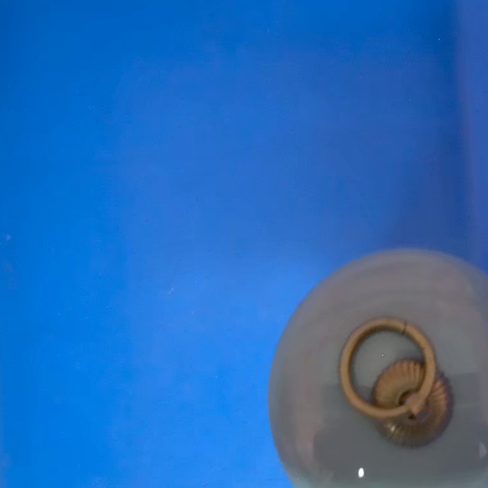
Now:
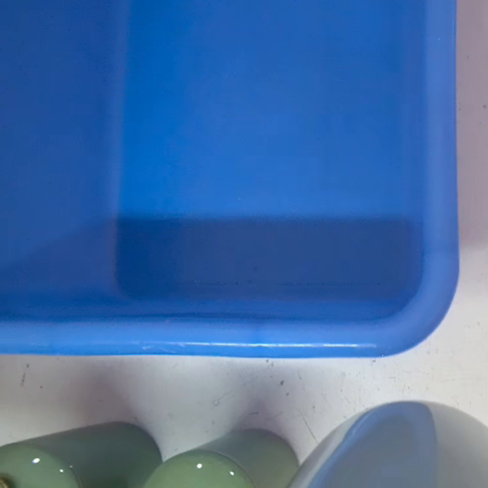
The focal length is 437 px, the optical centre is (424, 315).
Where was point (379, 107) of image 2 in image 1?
hidden
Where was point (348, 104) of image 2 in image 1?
hidden
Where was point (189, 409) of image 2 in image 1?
out of view
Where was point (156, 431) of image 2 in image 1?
out of view
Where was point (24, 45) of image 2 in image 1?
out of view
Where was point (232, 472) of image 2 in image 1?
out of view
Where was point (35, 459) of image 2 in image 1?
out of view
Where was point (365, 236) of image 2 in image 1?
out of view
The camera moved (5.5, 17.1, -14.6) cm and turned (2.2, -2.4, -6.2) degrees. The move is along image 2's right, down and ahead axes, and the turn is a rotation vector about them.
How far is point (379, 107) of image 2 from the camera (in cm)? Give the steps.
Match in image 1: hidden, so can't triangulate
Estimated depth ≈ 35.7 cm
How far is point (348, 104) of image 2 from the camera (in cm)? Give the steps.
Match in image 1: hidden, so can't triangulate
Estimated depth ≈ 35.8 cm
